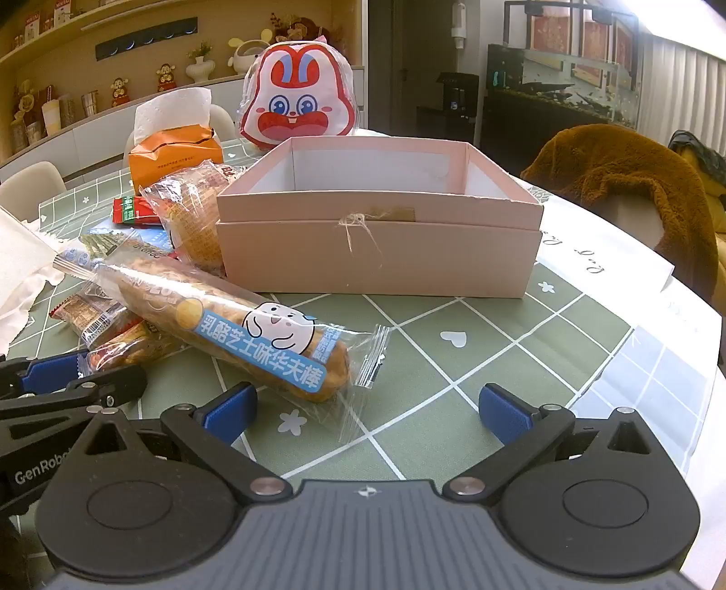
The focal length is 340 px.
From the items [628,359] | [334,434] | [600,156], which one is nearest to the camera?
[334,434]

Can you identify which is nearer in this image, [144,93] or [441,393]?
[441,393]

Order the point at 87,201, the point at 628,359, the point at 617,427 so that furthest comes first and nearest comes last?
1. the point at 87,201
2. the point at 628,359
3. the point at 617,427

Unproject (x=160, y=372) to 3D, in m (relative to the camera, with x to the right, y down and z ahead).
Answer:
(-0.115, 0.037, 0.161)

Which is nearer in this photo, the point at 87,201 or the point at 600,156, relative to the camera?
the point at 87,201

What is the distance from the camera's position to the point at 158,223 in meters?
0.241

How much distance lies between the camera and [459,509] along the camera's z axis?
0.163ft

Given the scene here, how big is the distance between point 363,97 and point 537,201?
1.440m

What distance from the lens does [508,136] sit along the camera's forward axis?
6.141ft

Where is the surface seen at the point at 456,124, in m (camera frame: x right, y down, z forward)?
(0.618, -1.264, 2.047)

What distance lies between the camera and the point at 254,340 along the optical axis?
13.9 cm

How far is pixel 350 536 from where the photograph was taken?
1.72 inches

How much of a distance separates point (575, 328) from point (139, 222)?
0.341 meters

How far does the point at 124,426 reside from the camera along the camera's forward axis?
65 millimetres

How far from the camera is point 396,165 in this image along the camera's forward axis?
0.344 metres

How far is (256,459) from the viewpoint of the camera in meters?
0.129

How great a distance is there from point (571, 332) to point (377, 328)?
0.125 meters

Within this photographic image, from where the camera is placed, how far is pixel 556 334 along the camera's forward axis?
0.612 ft

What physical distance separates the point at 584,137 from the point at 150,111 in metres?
0.836

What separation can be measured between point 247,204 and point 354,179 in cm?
19.9

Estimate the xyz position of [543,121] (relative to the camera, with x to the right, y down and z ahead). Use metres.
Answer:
(1.047, -1.102, 1.597)

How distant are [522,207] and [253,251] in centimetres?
16.2
